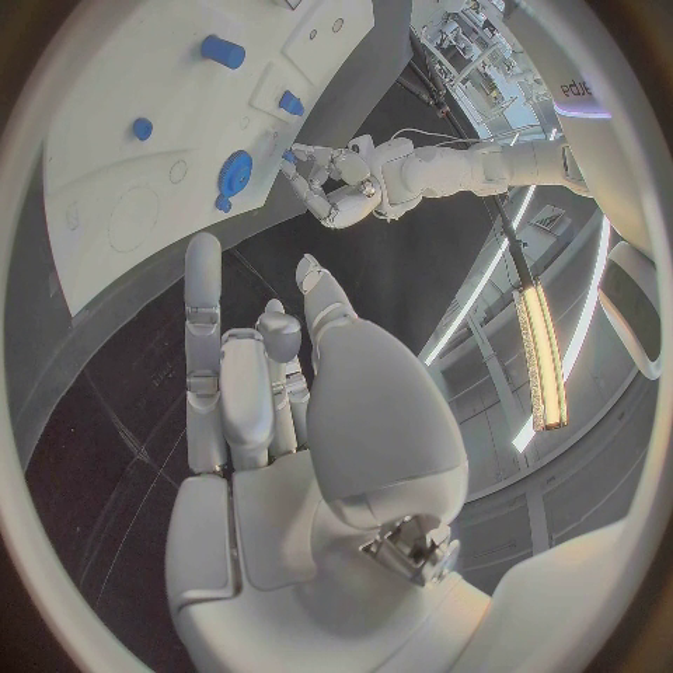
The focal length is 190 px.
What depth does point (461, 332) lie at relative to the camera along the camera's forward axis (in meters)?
2.668

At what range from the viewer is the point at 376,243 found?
1.027 meters

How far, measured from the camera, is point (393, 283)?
1.129 m

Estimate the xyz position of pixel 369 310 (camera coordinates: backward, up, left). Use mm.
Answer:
(-1190, 131, -257)

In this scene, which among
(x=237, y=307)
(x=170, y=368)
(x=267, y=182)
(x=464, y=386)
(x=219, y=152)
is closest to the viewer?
(x=219, y=152)

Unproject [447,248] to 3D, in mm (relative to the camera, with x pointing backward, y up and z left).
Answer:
(-1058, 462, -785)

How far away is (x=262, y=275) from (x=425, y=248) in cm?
100.6

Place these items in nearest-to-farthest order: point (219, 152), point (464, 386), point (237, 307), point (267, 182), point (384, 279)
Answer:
point (219, 152) < point (267, 182) < point (237, 307) < point (384, 279) < point (464, 386)

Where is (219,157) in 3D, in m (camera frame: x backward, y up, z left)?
(-0.182, 0.188, 0.144)

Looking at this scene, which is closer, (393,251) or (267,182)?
(267,182)

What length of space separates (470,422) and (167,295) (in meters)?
3.105

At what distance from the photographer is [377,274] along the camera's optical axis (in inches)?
43.19

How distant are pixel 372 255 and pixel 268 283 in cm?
62.2

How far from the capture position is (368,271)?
1083 mm

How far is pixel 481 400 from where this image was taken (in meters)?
1.999

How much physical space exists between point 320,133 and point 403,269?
0.873 meters

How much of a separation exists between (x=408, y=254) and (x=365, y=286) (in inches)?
12.72

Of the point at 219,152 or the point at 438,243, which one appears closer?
the point at 219,152

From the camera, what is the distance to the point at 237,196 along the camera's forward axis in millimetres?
284

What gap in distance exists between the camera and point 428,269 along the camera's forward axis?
1.097 m

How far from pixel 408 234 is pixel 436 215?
0.232 m

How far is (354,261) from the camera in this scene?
1.052 meters

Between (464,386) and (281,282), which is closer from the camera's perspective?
(281,282)
